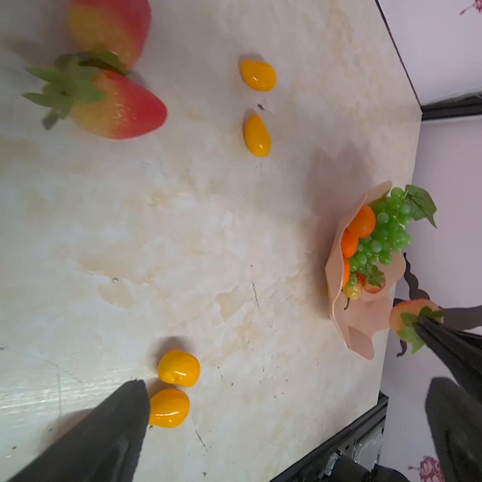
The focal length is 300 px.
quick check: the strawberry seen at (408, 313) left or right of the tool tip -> Right
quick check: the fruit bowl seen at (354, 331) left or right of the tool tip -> Right
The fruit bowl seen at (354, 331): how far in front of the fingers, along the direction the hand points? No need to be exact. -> Approximately 29 centimeters
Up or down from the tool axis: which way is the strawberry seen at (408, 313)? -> Down
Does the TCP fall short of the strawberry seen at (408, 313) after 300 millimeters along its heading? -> No
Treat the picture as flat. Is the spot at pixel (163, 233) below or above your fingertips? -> Above
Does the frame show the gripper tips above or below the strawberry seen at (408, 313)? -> Below
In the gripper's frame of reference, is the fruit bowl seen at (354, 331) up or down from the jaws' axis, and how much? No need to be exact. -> Down by 26 centimeters
